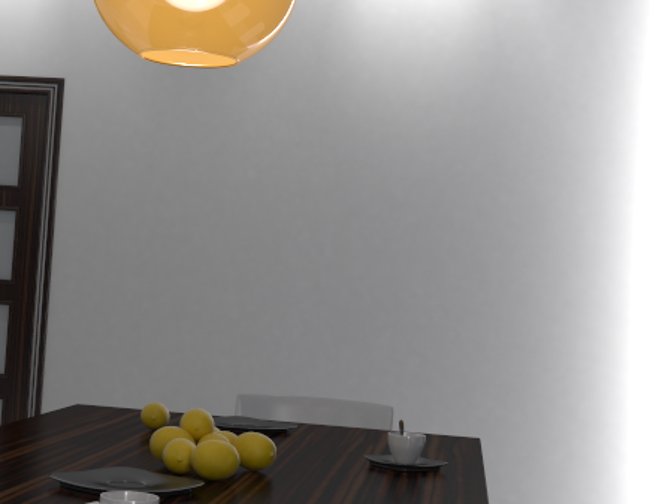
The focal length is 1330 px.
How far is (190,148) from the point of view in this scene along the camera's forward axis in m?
6.16

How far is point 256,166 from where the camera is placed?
20.1 feet

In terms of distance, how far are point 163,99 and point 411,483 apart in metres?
3.86

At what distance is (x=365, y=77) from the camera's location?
610cm

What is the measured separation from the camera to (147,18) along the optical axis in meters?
2.11

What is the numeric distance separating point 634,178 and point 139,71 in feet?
7.60

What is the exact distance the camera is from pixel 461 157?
6.04 m

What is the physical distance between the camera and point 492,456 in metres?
5.99

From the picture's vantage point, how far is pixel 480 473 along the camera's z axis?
9.40 ft

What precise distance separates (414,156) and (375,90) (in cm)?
35

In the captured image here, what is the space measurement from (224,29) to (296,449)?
4.01 feet

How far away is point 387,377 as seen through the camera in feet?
19.8

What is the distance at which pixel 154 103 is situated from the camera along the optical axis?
20.3 feet

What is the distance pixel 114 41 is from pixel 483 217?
1.91m

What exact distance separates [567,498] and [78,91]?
292cm

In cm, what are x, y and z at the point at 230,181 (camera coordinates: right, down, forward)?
(-49, -33, 614)

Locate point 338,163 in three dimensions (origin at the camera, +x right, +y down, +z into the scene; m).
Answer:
(0.01, -0.40, 6.10)

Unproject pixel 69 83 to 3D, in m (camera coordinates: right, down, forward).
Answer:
(-1.26, -0.80, 6.23)
